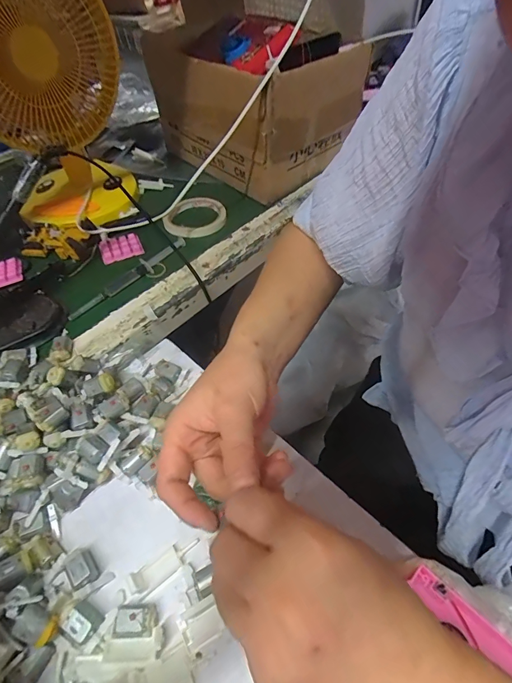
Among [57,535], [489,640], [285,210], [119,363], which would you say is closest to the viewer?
[489,640]

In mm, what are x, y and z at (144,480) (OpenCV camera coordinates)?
(-102, 127, 341)

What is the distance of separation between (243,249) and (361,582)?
456 mm

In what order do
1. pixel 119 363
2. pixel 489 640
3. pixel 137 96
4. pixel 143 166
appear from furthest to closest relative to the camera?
pixel 137 96
pixel 143 166
pixel 119 363
pixel 489 640

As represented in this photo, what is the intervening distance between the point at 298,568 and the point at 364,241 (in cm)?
25.6

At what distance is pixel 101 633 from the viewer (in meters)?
0.272

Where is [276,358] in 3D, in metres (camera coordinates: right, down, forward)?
(0.017, 0.014, 0.311)

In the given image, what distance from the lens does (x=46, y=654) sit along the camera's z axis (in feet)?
0.886

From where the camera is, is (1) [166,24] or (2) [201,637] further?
(1) [166,24]

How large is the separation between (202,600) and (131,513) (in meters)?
0.099

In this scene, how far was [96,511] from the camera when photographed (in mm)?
337

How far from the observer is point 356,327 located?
0.750 meters

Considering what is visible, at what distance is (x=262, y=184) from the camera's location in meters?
0.591

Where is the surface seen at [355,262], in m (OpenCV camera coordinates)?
(0.091, -0.072, 0.340)

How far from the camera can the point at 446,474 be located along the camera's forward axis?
1.150 ft

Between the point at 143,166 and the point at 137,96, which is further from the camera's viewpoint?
the point at 137,96

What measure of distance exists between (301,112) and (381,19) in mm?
632

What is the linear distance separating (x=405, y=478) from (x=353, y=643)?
0.273m

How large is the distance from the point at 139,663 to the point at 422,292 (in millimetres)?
326

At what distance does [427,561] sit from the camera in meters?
0.275

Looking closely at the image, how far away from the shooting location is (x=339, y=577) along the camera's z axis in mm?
152

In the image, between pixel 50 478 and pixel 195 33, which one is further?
pixel 195 33

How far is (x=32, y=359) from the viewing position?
0.438 metres
